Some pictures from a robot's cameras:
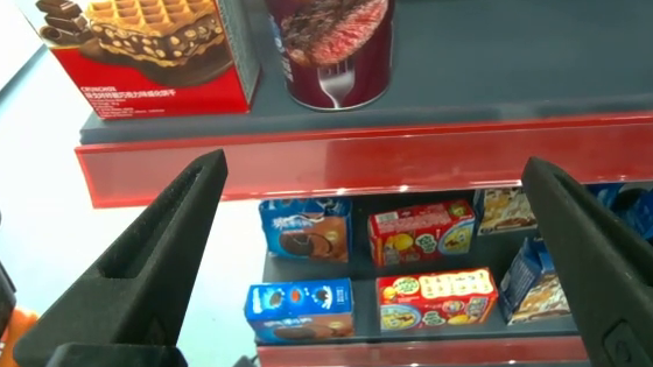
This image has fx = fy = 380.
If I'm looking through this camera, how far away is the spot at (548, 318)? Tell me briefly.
45.4cm.
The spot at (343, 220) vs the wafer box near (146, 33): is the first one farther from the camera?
yes
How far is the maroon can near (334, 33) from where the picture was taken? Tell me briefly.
It's roughly 18.8cm from the lens.
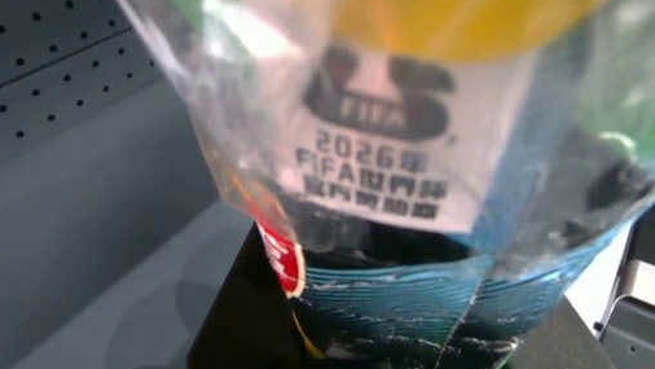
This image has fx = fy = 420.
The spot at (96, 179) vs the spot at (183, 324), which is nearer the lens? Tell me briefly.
The spot at (183, 324) is nearer.
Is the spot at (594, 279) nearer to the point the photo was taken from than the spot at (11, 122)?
no
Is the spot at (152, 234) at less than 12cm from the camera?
no
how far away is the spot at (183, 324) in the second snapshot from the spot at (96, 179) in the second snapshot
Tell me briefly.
That's roughly 13.8cm.
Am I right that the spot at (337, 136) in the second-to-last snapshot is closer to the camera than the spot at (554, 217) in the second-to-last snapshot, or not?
no
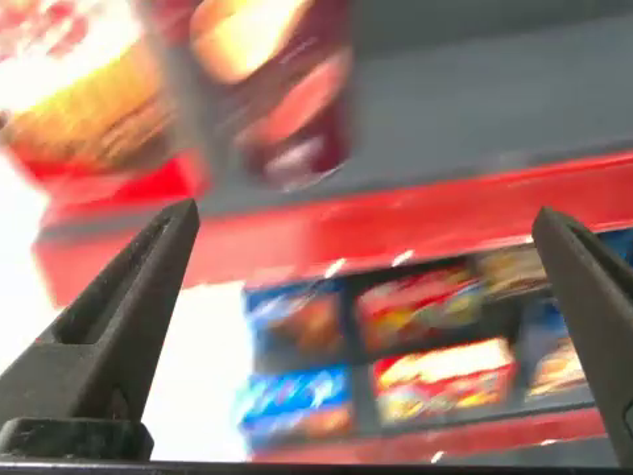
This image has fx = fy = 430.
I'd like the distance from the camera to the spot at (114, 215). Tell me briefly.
Depth: 23.7cm.
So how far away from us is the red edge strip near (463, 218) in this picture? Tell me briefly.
Roughly 22.9cm.
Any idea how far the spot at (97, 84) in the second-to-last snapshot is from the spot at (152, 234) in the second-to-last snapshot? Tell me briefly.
Approximately 15.7cm.
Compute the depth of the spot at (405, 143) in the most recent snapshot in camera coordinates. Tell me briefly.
Close to 24.5cm.
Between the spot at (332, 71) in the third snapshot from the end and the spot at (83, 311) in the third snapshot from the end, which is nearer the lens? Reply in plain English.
The spot at (83, 311) in the third snapshot from the end, by the look of it.
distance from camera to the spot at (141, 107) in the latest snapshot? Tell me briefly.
It's 20.1cm away.
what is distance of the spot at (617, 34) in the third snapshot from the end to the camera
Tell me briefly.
Maybe 25.2cm.
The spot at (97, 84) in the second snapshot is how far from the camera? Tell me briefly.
35.7cm from the camera.
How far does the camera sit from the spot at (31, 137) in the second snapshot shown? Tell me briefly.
Approximately 32.9cm.
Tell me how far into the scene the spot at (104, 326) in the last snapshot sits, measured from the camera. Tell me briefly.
Around 8.5cm.
